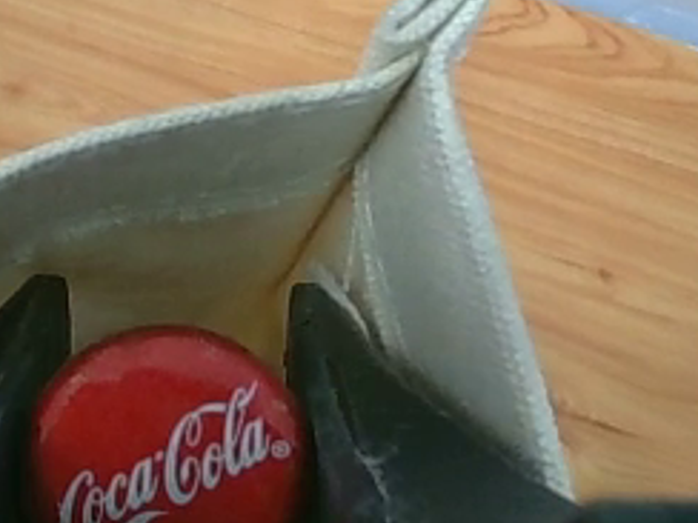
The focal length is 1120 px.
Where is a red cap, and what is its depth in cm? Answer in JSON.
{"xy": [170, 441], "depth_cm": 10.4}
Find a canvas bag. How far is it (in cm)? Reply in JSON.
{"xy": [158, 178], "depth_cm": 13.7}
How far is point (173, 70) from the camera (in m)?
0.382
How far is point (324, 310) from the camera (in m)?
0.132
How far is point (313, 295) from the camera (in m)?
0.137
